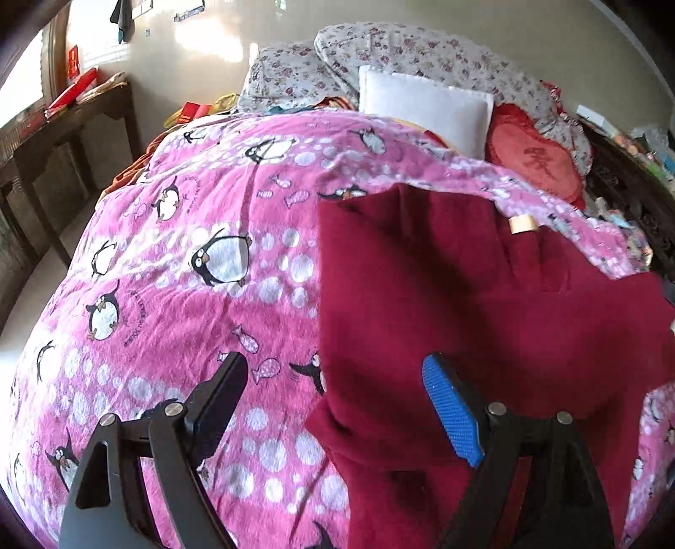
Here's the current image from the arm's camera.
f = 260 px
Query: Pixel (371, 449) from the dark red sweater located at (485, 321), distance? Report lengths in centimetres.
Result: My estimate is 12.1 centimetres.
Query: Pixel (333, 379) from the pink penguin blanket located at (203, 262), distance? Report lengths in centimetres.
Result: My estimate is 13.3 centimetres.
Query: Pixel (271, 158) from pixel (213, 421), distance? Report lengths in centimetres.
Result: My estimate is 22.9 centimetres.
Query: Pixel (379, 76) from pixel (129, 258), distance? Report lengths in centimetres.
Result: My estimate is 74.9 centimetres.
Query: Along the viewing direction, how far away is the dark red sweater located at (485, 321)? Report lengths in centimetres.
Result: I'd say 16.9 centimetres.
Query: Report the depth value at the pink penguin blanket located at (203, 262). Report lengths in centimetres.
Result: It's 18.6 centimetres away.
